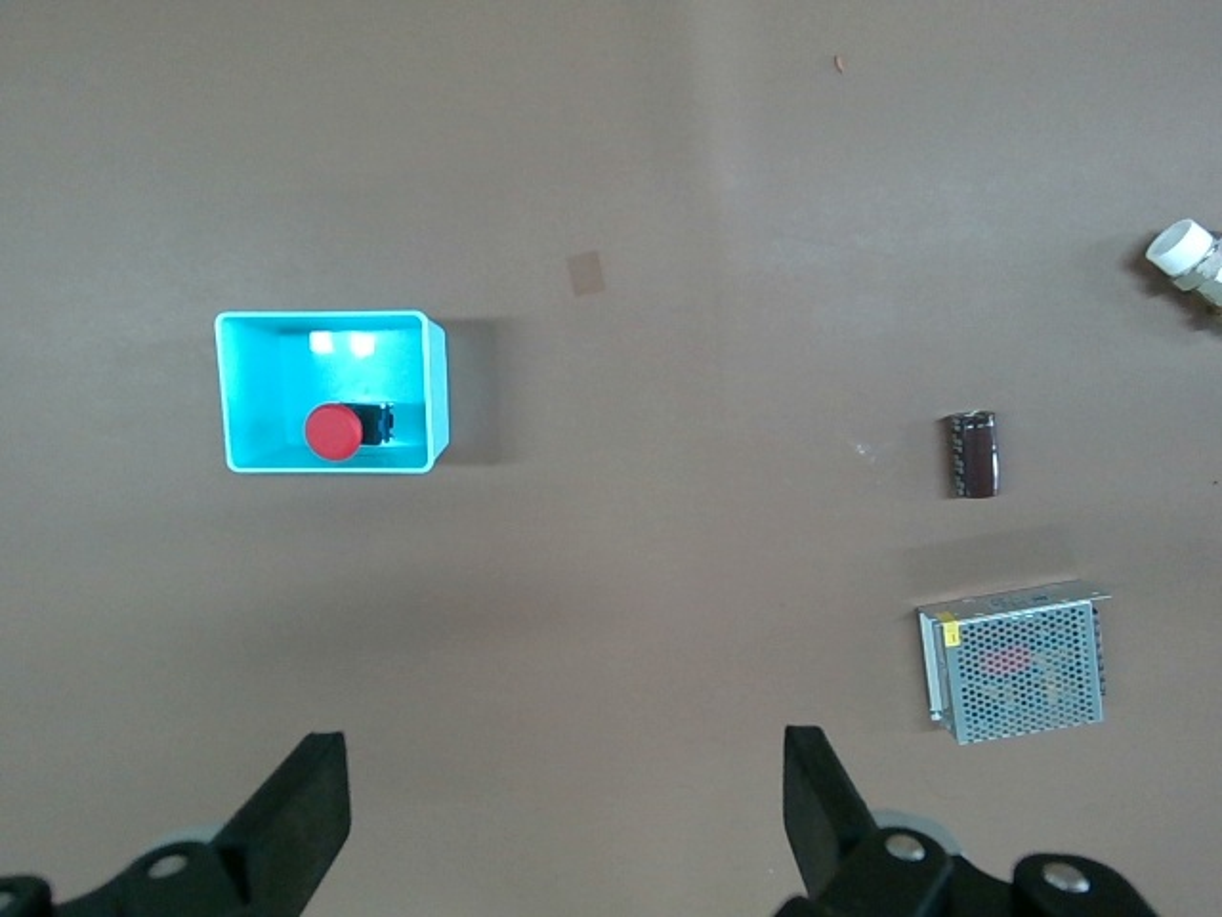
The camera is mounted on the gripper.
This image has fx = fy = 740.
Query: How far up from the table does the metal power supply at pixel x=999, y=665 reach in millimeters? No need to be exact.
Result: 39 mm
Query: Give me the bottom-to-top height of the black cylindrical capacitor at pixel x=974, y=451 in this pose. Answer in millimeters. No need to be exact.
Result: 27 mm
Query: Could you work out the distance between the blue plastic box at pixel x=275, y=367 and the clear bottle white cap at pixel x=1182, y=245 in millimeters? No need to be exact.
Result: 648 mm
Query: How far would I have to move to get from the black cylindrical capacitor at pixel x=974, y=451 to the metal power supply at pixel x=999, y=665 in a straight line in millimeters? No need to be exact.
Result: 160 mm
